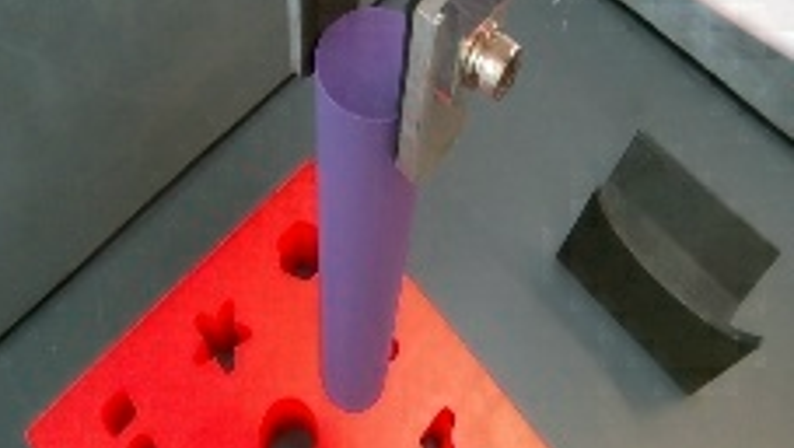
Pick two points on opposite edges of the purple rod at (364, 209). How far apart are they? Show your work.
Real size ≈ 3.0 cm
Opposite edges: (321, 211), (412, 208)
Apparent size = sqrt((412 - 321)^2 + (211 - 208)^2) = 91 px
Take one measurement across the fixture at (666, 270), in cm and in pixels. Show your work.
Real size ≈ 11.3 cm
Opposite edges: (618, 319), (729, 208)
Apparent size = sqrt((729 - 618)^2 + (319 - 208)^2) = 157 px
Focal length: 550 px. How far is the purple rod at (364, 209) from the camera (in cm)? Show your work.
Depth = focal length * real size / apparent size = 550 * 3.0 / 91 = 18.1 cm
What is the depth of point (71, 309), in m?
0.409
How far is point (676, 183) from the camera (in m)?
0.435
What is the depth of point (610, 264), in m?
0.396
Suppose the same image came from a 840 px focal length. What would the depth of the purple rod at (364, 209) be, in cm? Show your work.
Depth = focal length * real size / apparent size = 840 * 3.0 / 91 = 27.7 cm
